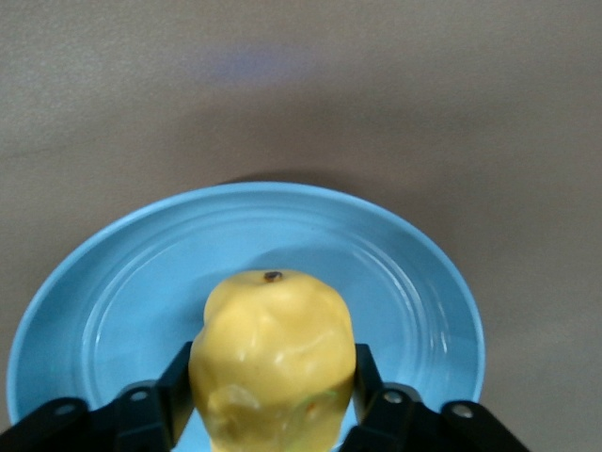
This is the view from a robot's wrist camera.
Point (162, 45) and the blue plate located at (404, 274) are 5.1 inches apart.
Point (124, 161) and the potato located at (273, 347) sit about 3.5 inches from each other.
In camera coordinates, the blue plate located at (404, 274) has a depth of 6.1 inches.
